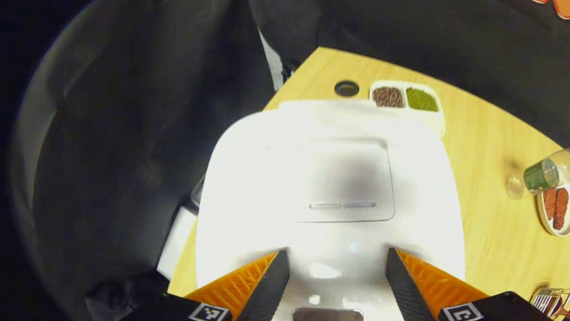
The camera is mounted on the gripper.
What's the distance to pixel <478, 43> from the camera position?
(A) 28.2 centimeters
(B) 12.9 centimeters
A
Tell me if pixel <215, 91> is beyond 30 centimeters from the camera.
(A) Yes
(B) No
A
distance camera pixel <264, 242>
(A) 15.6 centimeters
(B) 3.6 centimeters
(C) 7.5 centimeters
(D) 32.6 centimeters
A
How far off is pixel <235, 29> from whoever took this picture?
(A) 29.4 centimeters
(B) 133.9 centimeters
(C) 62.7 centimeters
C
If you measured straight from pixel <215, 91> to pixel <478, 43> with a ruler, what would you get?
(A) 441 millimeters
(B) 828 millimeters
B
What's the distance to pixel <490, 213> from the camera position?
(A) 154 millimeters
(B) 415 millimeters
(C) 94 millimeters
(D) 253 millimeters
D
